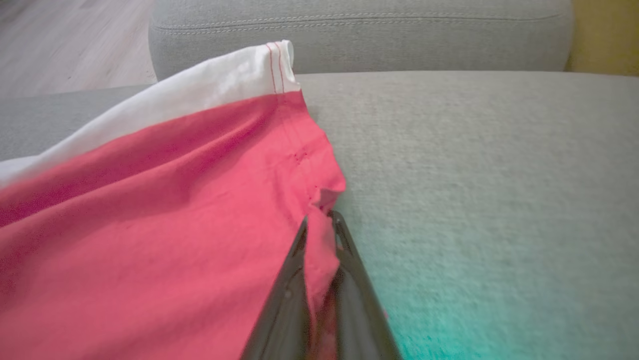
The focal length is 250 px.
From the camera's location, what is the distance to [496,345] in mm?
93

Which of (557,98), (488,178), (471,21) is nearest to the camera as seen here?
(488,178)

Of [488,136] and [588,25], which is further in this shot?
[588,25]

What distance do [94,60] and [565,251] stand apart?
4.370 ft

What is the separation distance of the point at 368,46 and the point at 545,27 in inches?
8.06

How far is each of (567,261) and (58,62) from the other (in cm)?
149.5

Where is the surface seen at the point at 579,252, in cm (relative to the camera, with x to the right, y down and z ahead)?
(11.6, 2.3, 10.6)

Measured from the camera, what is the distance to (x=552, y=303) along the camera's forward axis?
3.82 inches

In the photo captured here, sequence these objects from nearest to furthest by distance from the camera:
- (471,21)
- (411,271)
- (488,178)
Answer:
(411,271), (488,178), (471,21)

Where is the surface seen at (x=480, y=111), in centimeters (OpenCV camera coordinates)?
(10.0, -5.5, 15.1)

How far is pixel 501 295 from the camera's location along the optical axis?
0.10 meters

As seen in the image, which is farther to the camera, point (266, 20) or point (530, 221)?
point (266, 20)

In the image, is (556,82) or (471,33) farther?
(471,33)

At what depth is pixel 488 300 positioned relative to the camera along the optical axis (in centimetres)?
10.0

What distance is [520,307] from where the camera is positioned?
98 millimetres

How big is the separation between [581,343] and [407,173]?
3.88 inches

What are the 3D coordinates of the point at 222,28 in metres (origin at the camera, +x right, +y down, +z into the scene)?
(-0.117, -0.205, 0.290)

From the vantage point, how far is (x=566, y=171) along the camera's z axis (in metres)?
0.13

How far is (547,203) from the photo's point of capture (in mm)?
118

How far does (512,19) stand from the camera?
260mm

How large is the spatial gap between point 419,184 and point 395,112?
5.4cm

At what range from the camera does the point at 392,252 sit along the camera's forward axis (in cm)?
11.2
